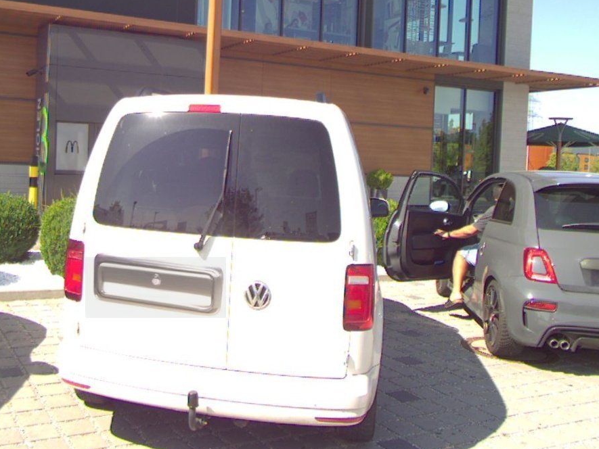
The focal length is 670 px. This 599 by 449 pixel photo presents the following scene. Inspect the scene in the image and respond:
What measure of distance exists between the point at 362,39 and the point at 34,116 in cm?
918

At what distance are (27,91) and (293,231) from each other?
1196cm

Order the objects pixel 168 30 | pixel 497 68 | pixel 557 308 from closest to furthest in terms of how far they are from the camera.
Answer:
pixel 557 308, pixel 168 30, pixel 497 68

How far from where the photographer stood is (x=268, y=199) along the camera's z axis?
317 centimetres

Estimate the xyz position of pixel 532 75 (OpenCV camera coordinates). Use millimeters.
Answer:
(6752, -4300, 21127)

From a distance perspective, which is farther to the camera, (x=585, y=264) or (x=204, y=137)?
(x=585, y=264)

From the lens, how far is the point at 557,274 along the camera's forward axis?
17.8 ft

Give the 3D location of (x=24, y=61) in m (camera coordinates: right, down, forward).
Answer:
(-5.78, -3.31, 13.17)

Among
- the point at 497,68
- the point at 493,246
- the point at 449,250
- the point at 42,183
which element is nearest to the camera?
the point at 493,246

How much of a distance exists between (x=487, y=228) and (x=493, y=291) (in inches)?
27.9

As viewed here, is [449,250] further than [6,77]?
No

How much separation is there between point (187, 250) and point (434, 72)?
17.8 meters

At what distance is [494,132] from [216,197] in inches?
769

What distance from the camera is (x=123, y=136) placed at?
3.67 m

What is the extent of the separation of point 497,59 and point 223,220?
65.1 feet

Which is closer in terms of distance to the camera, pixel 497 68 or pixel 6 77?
pixel 6 77

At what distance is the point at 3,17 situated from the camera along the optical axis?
1278 centimetres

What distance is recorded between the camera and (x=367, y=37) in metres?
18.3

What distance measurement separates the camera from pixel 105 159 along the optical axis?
334cm

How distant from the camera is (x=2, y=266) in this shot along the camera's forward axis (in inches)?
284

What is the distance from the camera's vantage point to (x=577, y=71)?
2087cm

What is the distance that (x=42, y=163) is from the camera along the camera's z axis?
12635 mm

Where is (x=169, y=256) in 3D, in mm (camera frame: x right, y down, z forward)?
(-631, 153, 3198)
